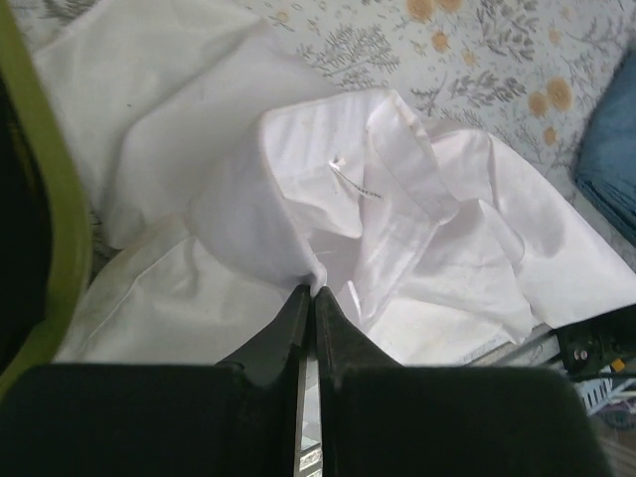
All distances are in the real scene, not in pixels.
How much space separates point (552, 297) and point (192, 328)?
304mm

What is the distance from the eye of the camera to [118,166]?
0.753 feet

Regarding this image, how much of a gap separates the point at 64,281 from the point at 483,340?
0.971ft

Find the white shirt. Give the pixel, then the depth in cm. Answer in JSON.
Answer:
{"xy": [398, 200], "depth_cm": 25.2}

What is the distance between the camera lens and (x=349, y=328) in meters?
0.10

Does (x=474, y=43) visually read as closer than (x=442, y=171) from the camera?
No

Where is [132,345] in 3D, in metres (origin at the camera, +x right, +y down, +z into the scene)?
(-0.106, 0.057, 0.216)

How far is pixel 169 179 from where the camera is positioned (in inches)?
9.79

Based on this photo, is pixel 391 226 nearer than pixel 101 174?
Yes

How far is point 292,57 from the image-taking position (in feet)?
0.99

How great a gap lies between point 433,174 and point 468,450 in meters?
0.26

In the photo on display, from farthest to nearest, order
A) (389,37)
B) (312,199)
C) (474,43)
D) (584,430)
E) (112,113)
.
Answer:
1. (474,43)
2. (389,37)
3. (112,113)
4. (312,199)
5. (584,430)

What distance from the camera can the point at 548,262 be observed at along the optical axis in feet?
1.02

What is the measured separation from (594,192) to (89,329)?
520 millimetres

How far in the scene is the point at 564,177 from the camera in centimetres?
44.8

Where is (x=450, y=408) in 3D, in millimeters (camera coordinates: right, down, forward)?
(11, 14, 32)

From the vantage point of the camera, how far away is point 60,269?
11.7 centimetres

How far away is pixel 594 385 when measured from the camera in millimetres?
453
